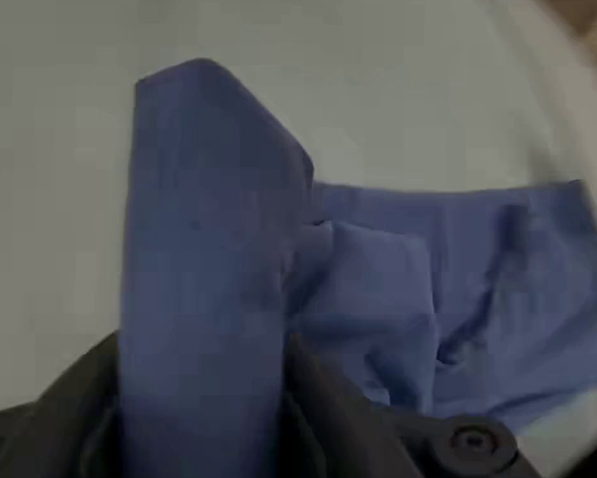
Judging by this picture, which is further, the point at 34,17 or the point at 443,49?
the point at 443,49

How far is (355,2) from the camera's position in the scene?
35.7 centimetres

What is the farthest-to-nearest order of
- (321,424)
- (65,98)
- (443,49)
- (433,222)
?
(443,49), (433,222), (65,98), (321,424)

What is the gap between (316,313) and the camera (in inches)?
8.41

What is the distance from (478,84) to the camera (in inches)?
14.34

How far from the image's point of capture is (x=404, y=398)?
8.17 inches

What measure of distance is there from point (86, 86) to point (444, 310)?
0.974 feet

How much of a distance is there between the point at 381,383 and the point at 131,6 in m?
0.354

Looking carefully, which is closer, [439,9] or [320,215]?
[320,215]

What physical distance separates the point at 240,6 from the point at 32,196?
0.256m

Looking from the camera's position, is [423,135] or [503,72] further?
[503,72]

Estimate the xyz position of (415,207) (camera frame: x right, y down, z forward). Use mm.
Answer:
(87, -20, 266)

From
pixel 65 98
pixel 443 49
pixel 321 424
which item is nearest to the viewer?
pixel 321 424

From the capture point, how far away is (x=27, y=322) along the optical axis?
16.1cm

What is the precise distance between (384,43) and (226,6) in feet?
0.544

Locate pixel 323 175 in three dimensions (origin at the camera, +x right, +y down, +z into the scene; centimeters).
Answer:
(1.8, -4.3, 25.1)

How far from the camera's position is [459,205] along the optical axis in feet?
0.920

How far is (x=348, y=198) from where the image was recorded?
24.9 cm

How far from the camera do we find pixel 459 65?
0.369 meters

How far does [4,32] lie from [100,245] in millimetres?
222

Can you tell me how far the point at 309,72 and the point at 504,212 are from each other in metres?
0.208

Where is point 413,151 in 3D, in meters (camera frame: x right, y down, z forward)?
(0.095, -0.066, 0.287)

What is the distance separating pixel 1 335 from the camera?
152 millimetres
